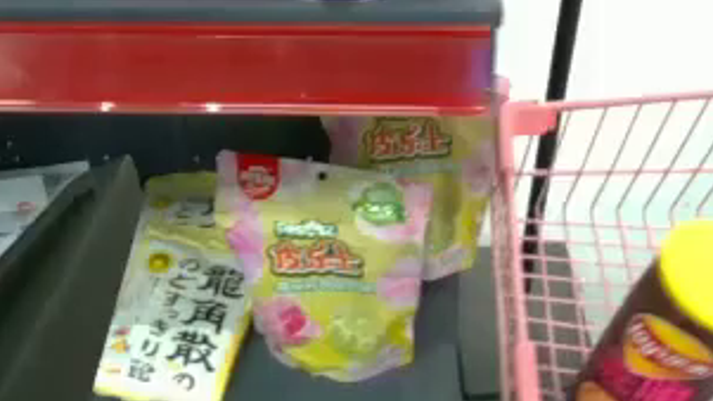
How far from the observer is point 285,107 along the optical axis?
36.6 centimetres

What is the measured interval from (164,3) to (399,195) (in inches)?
10.89

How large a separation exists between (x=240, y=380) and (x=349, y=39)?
0.436 m

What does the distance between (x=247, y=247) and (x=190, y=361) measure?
0.436ft

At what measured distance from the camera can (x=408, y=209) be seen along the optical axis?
1.937ft

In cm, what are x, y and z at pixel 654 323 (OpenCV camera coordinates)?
(15.7, 6.5, 40.5)

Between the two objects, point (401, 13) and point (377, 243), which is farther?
point (377, 243)

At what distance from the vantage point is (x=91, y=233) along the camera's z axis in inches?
4.19

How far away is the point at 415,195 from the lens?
59.1cm

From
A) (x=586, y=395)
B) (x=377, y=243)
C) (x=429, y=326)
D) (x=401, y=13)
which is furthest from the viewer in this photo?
(x=429, y=326)

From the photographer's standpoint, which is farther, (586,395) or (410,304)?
(410,304)

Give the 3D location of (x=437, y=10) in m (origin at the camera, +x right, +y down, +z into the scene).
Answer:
(0.036, -0.084, 0.349)

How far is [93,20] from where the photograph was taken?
360 millimetres

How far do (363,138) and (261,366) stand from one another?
228 millimetres

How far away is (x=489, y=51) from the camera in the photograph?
35.2 centimetres

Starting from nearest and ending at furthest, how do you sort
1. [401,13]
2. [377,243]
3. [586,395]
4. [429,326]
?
[401,13], [586,395], [377,243], [429,326]

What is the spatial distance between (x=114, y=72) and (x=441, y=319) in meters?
0.450

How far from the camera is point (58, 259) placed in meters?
0.101

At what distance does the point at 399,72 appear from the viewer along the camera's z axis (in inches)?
14.03

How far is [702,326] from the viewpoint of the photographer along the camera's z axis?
381mm

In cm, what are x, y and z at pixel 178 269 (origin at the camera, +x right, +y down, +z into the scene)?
(-17.2, 6.8, 76.0)

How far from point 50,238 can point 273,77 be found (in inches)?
10.39

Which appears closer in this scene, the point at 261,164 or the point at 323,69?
the point at 323,69
